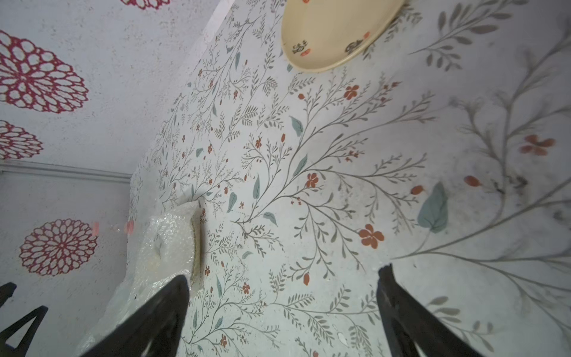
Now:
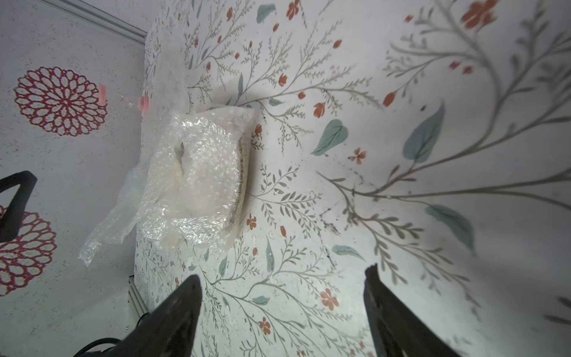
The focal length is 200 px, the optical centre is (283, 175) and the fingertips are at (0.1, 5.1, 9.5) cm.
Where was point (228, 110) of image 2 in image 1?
[183, 205]
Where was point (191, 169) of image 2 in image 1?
[166, 251]
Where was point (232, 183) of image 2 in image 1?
[190, 247]
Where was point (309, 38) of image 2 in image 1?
[217, 160]
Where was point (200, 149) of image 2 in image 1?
[170, 234]
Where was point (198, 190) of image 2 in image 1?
[170, 261]
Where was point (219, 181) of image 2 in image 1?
[183, 250]
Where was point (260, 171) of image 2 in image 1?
[207, 235]
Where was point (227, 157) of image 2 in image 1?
[185, 232]
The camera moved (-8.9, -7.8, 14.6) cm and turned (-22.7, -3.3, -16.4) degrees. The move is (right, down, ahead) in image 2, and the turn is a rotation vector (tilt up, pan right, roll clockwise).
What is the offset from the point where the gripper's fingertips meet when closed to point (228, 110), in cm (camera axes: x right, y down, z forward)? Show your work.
In image 1: (183, 205)
Lens distortion: small
Corrected for the turn = (183, 205) rotated by (22.7, 3.3, 16.4) degrees = (200, 97)
Shift in x = 200 - 228 = -28 px
Pixels from centre = 200 - 283 = -83 px
Depth = (focal length * move right - pixels from centre * move ahead) / shift = (200 * (-8.9) - (-83) * 14.6) / (-28) = (-1780 - (-1211.8)) / (-28) = -568.2 / (-28) = 20.3 cm
Right of the camera ~ -5.6 cm
Down from the camera ~ -6.1 cm
Offset = (right, down, depth) - fingertips = (-5.6, -6.1, 20.3) - (0.1, 5.1, 9.5) = (-5.7, -11.2, 10.8) cm
Between the fingers? no
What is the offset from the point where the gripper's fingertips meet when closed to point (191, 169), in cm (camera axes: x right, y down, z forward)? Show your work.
In image 1: (166, 251)
Lens distortion: small, but non-square pixels can throw off triangulation
Depth by eye ~ 24.1 cm
Right of the camera ~ -11.0 cm
Down from the camera ~ -0.6 cm
Offset = (right, down, depth) - fingertips = (-11.0, -0.6, 24.1) - (0.1, 5.1, 9.5) = (-11.1, -5.7, 14.6) cm
Between the fingers? no
